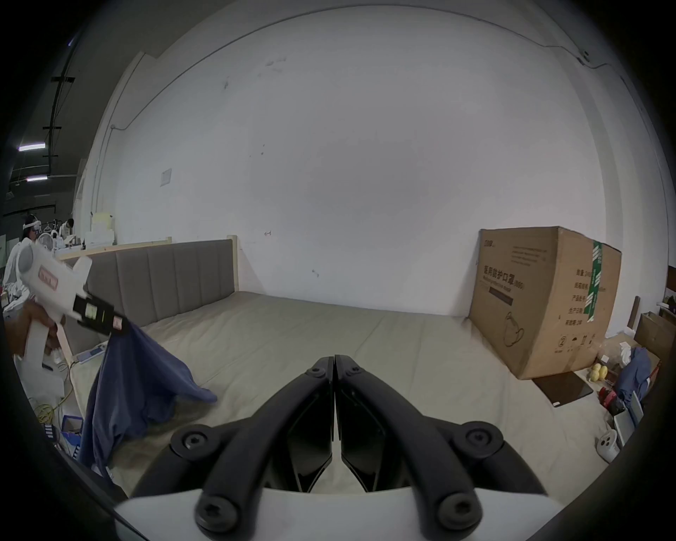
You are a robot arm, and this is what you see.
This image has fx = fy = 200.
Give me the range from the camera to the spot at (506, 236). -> 25.3 inches
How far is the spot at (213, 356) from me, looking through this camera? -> 21.3 inches
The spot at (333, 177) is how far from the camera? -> 41.5 inches
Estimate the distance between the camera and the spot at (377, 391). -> 2.8 inches
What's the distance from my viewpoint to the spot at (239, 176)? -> 47.0 inches
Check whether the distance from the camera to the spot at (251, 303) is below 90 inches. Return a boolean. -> true
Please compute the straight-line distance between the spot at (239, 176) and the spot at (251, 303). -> 34.7 inches
